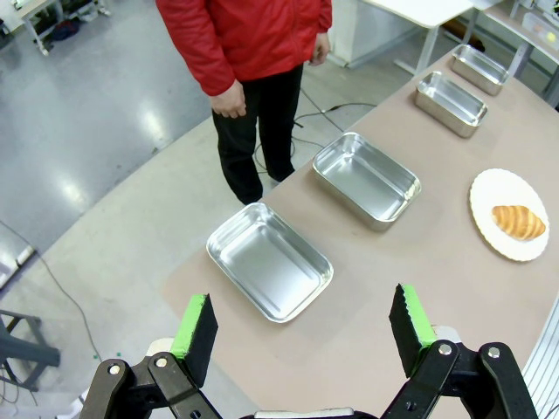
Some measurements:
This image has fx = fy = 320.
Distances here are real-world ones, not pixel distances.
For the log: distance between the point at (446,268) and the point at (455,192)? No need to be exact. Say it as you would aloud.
one hundred seventy-five millimetres

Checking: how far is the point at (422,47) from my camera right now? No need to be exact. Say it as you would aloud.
two thousand three hundred fifty-four millimetres

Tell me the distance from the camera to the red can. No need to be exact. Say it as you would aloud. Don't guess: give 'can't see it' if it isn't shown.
can't see it

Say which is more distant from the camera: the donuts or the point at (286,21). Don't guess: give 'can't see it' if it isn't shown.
can't see it

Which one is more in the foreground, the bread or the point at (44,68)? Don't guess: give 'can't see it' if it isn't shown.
the bread

